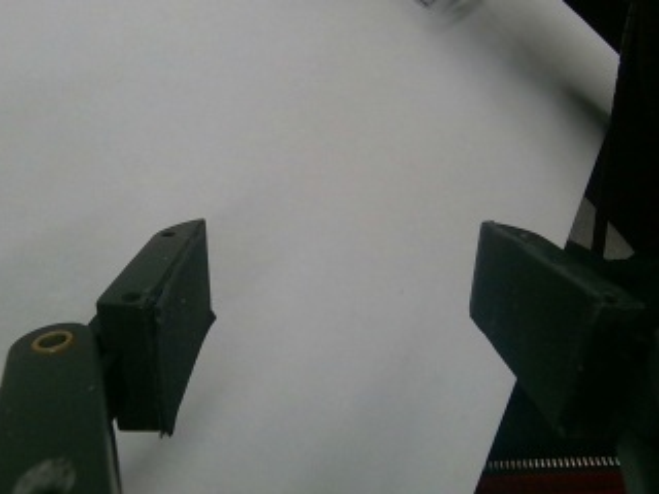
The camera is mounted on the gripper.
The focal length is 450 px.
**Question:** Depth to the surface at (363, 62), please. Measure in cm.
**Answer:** 26.7 cm.

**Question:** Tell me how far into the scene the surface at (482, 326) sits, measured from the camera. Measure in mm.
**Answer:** 109 mm.

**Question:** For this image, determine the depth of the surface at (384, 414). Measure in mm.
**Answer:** 173 mm.

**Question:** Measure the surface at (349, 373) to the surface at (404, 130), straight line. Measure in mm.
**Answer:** 147 mm.

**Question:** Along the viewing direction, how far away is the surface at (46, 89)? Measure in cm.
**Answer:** 16.2 cm.

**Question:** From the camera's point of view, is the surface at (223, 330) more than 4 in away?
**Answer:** Yes.

